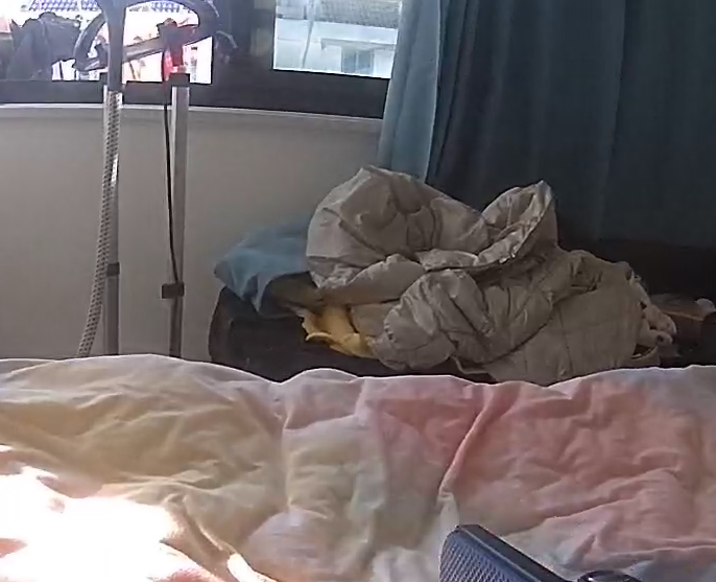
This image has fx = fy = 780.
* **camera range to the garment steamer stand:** 4.6 feet
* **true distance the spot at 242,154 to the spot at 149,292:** 1.3 feet
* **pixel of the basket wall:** can't see any basket wall
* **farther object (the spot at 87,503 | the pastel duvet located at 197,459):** the pastel duvet located at 197,459
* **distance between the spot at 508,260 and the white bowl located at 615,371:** white bowl not found
